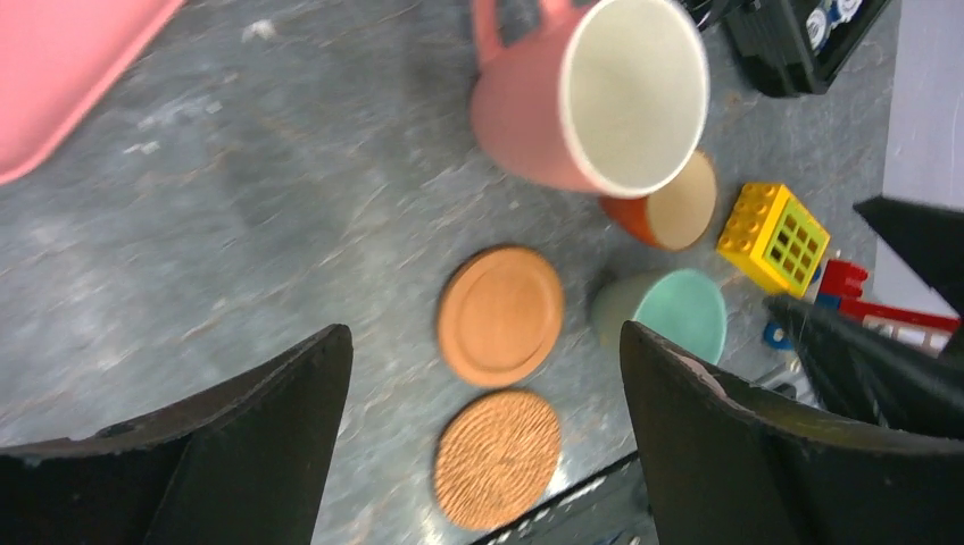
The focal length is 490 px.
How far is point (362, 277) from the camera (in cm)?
26.6
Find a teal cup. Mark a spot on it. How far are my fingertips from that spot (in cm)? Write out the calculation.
Where the fingertips would meet: pixel (483, 335), depth ≈ 14.9 cm
Teal cup: pixel (671, 301), depth ≈ 34.6 cm
Ahead = object depth − fingertip depth = 34.6 − 14.9 = 19.7 cm
Right of the fingertips ≈ 13.0 cm
Down from the fingertips ≈ 0.1 cm
Total distance = √(ahead² + right² + down²) = √(19.7² + 13.0² + 0.1²) = 23.6 cm
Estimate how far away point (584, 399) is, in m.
0.366
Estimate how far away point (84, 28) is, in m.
0.189
